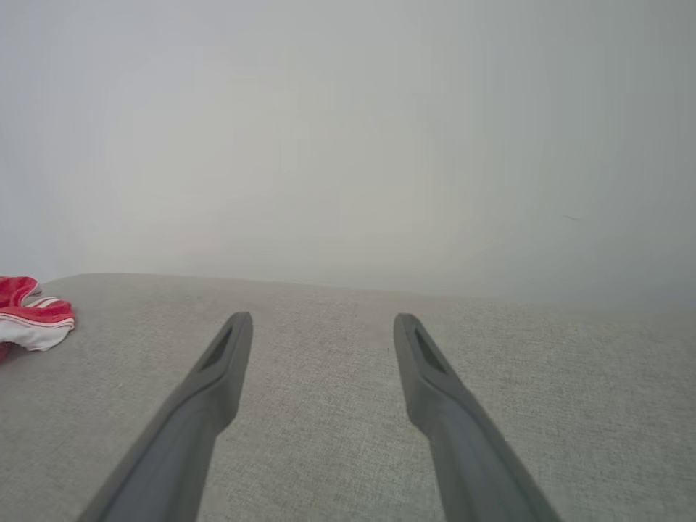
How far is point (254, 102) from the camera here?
442mm

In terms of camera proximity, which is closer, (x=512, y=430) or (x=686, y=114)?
(x=512, y=430)

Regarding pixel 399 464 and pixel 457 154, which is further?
pixel 457 154

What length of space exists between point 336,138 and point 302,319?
0.23 m

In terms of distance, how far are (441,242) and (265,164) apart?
0.25 metres

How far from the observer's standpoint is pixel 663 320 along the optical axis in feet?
0.90

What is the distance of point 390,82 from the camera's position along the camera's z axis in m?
0.39

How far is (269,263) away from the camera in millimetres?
548

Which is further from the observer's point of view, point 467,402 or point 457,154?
point 457,154

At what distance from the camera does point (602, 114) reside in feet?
1.14

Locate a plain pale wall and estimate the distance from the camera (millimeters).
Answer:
(319, 144), 443 millimeters

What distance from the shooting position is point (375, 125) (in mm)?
412

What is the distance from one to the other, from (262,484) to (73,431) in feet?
0.46

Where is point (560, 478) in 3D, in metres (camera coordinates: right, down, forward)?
(0.096, 0.099, 0.168)

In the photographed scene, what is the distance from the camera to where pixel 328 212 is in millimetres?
481

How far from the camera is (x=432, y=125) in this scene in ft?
1.30

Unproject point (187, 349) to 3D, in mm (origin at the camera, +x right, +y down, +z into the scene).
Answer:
(-133, 73, 285)

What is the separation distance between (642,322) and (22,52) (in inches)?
33.43
